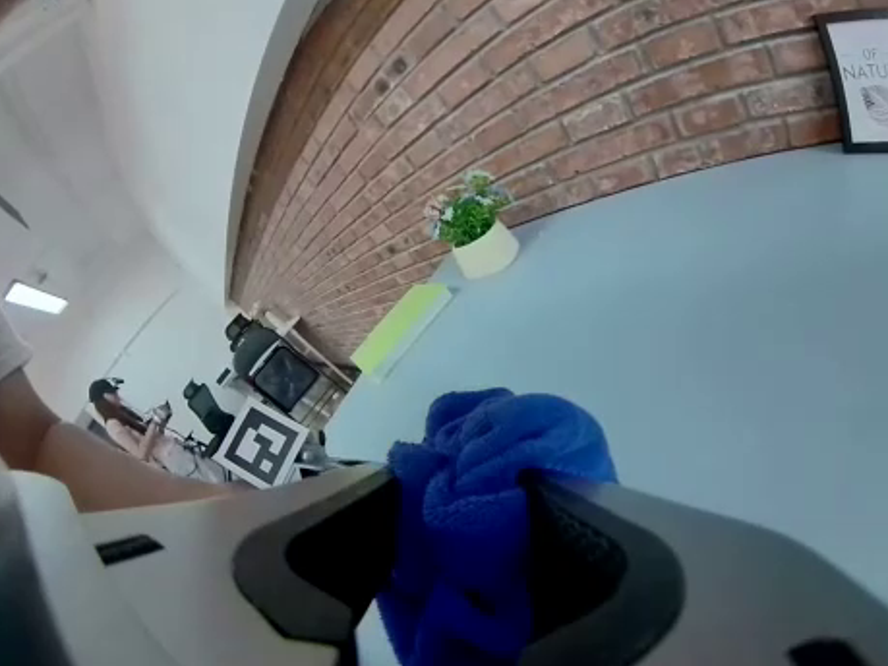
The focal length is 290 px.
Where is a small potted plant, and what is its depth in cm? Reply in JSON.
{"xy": [461, 217], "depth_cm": 52.0}
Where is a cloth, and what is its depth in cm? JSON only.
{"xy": [467, 568], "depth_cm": 7.1}
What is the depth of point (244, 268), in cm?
204.3
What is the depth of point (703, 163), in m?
0.380
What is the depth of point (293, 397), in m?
2.084
